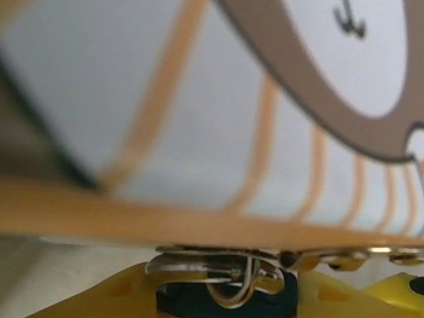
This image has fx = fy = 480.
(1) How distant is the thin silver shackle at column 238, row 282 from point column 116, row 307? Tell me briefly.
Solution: About 2.0 centimeters, straight-line.
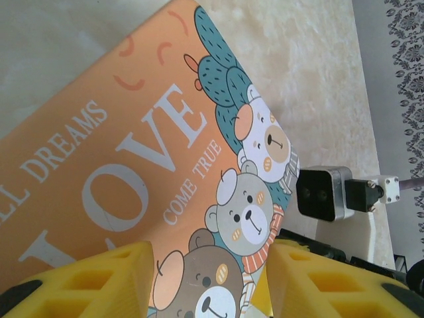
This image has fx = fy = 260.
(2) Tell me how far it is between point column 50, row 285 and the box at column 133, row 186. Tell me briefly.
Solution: Approximately 4.0 centimeters.
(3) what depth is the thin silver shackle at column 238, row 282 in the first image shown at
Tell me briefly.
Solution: Roughly 8.0 centimeters from the viewpoint.
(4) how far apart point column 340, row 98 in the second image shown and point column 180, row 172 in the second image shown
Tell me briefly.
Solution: About 39.3 centimeters apart.
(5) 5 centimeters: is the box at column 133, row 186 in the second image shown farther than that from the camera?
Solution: Yes.
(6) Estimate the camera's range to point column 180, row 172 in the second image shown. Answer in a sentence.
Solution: I'd say 10.9 centimeters.
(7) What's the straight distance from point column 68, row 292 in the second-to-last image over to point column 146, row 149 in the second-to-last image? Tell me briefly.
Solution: Approximately 8.1 centimeters.
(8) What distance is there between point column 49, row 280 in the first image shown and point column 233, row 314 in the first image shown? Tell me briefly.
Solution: Best guess: 4.7 centimeters.
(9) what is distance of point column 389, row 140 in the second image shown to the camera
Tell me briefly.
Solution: Somewhere near 55.2 centimeters.
